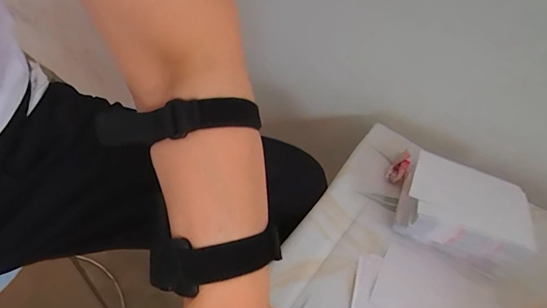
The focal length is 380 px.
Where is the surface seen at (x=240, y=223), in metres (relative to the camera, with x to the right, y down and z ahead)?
(-0.019, 0.041, 0.224)

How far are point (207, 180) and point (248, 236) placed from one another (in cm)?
4.2

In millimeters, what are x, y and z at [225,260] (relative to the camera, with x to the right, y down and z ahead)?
(-29, 63, 223)

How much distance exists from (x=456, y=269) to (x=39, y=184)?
42.3cm

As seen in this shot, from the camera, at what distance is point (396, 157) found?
494 millimetres

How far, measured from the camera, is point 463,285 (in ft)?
1.302

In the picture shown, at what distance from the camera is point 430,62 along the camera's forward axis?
0.356 m

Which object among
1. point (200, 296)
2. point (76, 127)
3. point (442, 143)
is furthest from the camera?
point (442, 143)

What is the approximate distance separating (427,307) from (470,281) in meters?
0.055

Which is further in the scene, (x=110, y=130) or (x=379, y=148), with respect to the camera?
(x=379, y=148)

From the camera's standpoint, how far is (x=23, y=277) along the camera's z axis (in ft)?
2.562

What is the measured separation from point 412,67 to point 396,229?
175 mm

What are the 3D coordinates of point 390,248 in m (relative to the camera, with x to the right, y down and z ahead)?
(0.124, 0.100, 0.418)

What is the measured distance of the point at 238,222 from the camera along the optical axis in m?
0.223

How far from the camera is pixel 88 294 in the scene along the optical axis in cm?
78.9

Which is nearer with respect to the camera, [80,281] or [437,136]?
[437,136]

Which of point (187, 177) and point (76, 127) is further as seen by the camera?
point (76, 127)

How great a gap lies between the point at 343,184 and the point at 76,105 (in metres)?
0.329

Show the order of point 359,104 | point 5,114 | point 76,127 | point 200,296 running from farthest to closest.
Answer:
point 359,104
point 76,127
point 5,114
point 200,296

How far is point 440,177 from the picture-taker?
42.8 cm

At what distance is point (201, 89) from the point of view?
0.692 ft

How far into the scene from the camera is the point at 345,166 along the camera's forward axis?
1.620 feet

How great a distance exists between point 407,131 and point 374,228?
16.6cm
